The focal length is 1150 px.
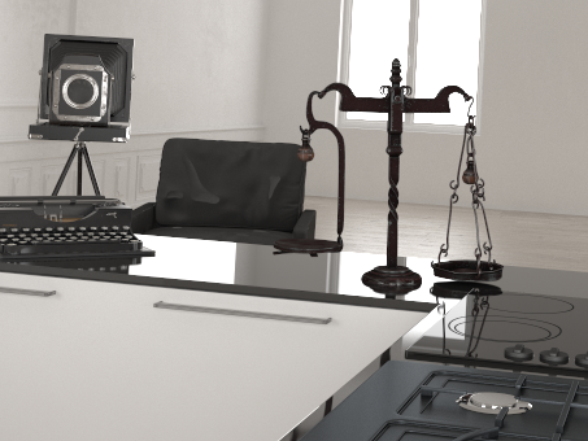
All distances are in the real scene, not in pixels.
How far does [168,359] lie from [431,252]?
23.0 feet

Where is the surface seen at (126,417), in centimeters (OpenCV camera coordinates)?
(-34, 40, 252)

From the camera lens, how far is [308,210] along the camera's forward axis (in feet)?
21.7

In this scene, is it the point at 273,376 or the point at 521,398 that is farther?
the point at 273,376

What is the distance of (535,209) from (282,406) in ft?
35.5

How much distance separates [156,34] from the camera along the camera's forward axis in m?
10.9

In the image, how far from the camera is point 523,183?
12.9m

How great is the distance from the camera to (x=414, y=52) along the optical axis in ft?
43.5

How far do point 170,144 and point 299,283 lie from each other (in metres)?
4.28

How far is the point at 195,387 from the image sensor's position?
246cm

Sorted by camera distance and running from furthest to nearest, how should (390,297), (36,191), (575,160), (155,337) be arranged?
1. (575,160)
2. (36,191)
3. (155,337)
4. (390,297)

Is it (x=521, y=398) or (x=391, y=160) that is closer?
(x=521, y=398)

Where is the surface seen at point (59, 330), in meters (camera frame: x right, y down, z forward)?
(-0.49, 0.23, 2.55)

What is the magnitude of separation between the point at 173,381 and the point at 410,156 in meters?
11.0

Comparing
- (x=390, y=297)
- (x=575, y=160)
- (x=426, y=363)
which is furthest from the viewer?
(x=575, y=160)

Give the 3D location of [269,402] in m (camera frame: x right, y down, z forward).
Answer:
(-0.05, 0.36, 2.41)

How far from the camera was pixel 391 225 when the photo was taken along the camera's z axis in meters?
2.51

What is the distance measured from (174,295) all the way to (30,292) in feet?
1.02

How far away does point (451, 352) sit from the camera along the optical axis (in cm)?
183

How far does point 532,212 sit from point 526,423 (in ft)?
38.1

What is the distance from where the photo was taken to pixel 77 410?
2552mm

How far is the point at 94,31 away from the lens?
9783 mm

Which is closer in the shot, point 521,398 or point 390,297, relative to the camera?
point 521,398
